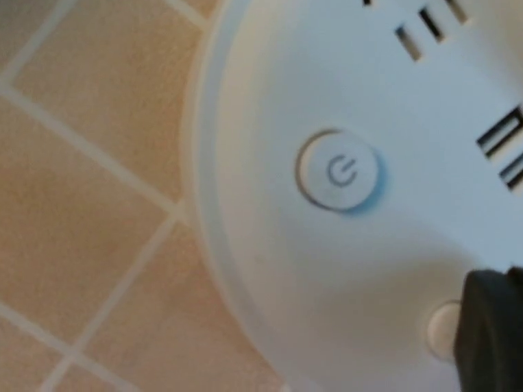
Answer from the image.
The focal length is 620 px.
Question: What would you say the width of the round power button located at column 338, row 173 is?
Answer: approx. 1.6 cm

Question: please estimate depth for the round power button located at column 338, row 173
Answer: approx. 11.8 cm

